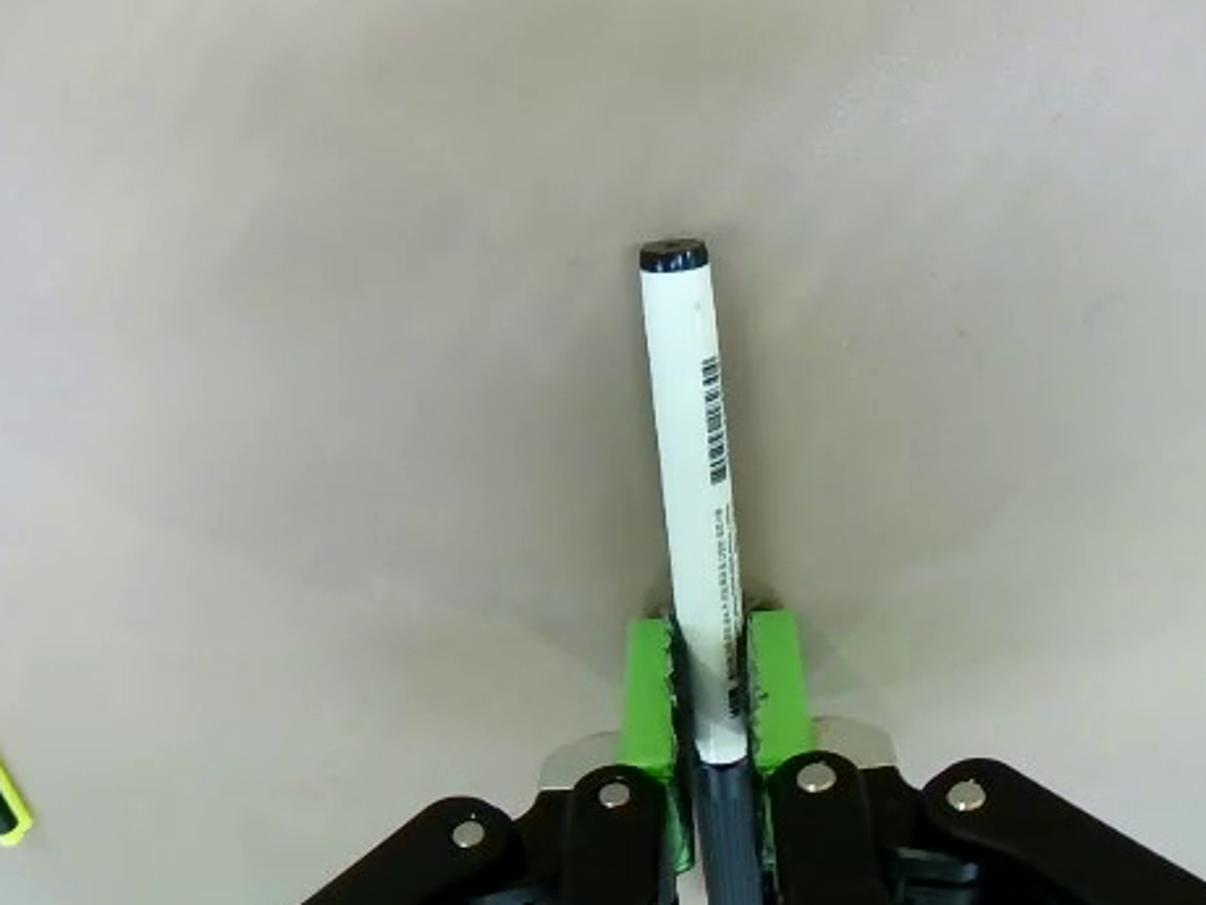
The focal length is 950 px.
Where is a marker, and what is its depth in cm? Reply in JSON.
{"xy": [677, 300], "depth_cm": 13.0}
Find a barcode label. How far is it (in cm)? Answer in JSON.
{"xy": [714, 365], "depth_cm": 13.5}
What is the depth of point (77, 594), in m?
0.17
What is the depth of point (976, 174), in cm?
13.0
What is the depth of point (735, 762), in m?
0.14
